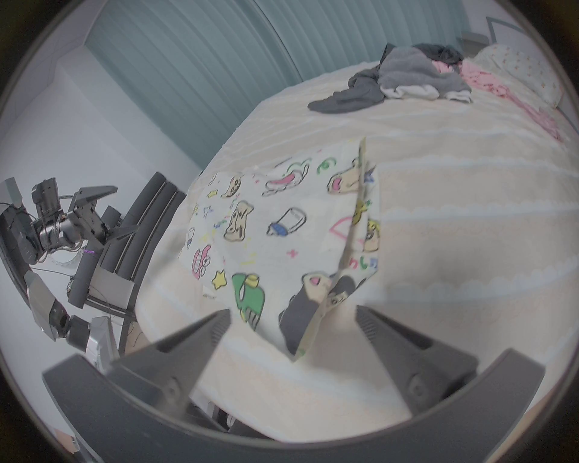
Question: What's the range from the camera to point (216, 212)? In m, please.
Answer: It's about 0.198 metres away.

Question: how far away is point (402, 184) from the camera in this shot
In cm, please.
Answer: About 14.6 centimetres from the camera.

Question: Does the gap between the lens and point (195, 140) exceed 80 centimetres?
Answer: yes

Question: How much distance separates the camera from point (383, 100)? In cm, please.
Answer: I'd estimate 25.0 centimetres.

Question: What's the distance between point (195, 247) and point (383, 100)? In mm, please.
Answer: It comes to 469 millimetres.

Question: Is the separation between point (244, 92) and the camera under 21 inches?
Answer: no

